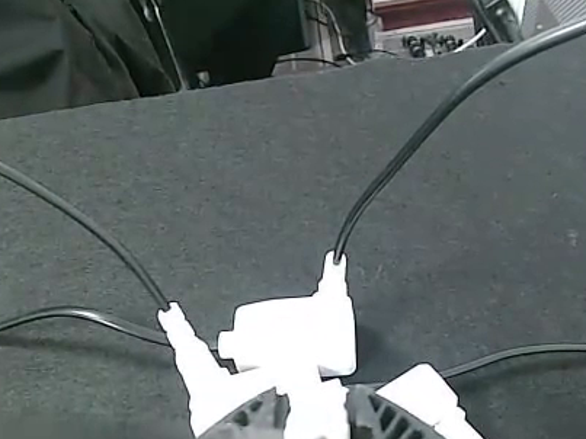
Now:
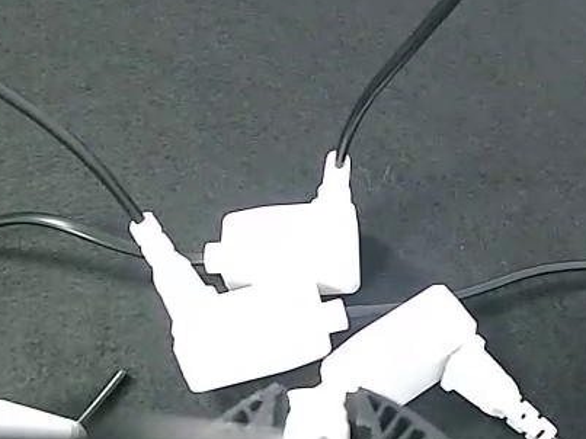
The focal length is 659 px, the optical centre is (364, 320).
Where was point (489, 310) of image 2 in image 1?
[470, 388]
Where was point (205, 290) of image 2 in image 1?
[220, 370]
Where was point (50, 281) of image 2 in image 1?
[79, 367]
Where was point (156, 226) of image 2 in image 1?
[180, 314]
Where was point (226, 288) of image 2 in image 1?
[237, 370]
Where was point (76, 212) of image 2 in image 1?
[105, 307]
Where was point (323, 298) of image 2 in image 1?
[323, 379]
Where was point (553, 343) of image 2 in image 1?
[528, 417]
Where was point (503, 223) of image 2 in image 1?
[482, 312]
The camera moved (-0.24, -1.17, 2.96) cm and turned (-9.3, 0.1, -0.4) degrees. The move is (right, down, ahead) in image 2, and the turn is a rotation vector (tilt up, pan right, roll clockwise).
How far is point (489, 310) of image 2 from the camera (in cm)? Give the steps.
In image 1: (470, 388)
Lens distortion: small
With the camera's turn undone = (470, 388) rotated by (9.3, -0.1, 0.4) degrees = (468, 281)
Parallax in y = 281 - 310 = -29 px
Pixels from centre = 281 - 320 = -39 px
Depth = (focal length * move down - pixels from centre * move ahead) / parallax = (659 * (-1.17) - (-39) * 2.96) / (-29) = (-771.03 - (-115.44)) / (-29) = -655.59 / (-29) = 22.6 cm
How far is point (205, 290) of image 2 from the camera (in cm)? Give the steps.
In image 1: (220, 370)
Lens distortion: small
With the camera's turn undone = (220, 370) rotated by (9.3, -0.1, 0.4) degrees = (219, 262)
Parallax in y = 262 - 290 = -28 px
Pixels from centre = 262 - 320 = -58 px
Depth = (focal length * move down - pixels from centre * move ahead) / parallax = (659 * (-1.17) - (-58) * 2.96) / (-28) = (-771.03 - (-171.68)) / (-28) = -599.35 / (-28) = 21.4 cm
